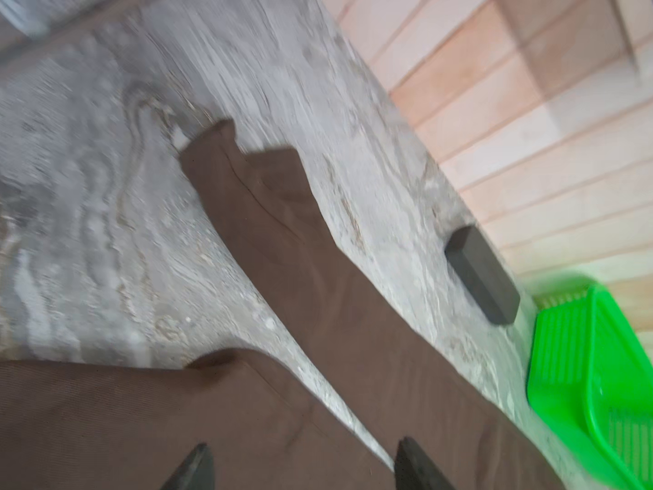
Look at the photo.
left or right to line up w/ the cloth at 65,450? left
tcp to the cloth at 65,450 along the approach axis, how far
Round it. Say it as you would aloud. seven centimetres
